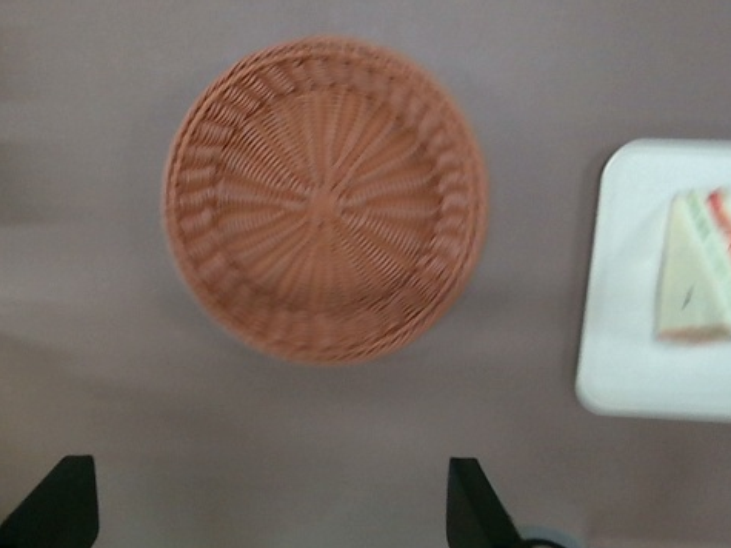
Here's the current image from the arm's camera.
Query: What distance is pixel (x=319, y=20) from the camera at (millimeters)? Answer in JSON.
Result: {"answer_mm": 556}
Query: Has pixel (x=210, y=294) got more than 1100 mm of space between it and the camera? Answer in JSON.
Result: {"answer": false}
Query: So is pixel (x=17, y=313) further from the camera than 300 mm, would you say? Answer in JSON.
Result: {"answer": true}
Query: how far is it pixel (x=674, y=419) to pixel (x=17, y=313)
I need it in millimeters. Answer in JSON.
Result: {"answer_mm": 697}
